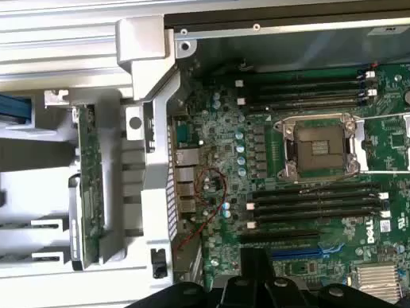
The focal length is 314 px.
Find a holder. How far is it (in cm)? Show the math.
Location: (22, 157)
Edges: (24, 140), (24, 171)
Size in the image = 171 - 140 = 31 px
Real size ≈ 2.8 cm
Distance from the camera = focal length × real size / size in the image = 314 × 2.8 / 31 = 28.4 cm
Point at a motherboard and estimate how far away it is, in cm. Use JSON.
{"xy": [387, 141], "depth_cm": 36.2}
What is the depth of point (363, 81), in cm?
35.6
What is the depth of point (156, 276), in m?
0.207
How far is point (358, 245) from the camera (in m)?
0.356
